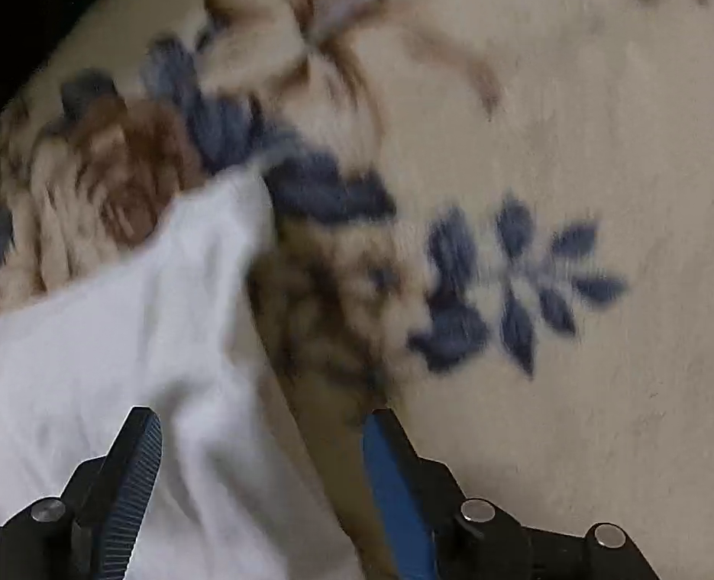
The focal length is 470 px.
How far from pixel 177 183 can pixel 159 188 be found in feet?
0.04

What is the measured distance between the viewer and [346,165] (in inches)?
6.51

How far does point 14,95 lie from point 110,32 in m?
0.10

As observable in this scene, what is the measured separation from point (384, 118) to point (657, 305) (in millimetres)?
112

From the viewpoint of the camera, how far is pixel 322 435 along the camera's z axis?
0.524 feet

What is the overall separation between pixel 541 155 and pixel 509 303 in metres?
0.05

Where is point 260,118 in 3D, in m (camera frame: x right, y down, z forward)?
(-0.038, -0.071, 0.180)

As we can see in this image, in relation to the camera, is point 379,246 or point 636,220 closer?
point 636,220

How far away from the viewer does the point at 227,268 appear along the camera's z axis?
156 mm

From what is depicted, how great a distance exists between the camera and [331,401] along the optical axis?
16.0 centimetres

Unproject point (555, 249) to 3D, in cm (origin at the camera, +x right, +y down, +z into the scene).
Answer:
(6.3, -1.2, 13.6)

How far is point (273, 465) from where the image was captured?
0.468 ft

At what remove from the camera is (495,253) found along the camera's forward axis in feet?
0.47

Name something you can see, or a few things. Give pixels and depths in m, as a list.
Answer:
- blanket (609, 46): 0.129 m

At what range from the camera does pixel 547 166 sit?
0.453 ft

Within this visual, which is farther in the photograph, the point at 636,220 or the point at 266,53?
the point at 266,53

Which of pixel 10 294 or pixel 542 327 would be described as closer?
pixel 542 327

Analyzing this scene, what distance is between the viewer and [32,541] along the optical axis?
5.5 centimetres
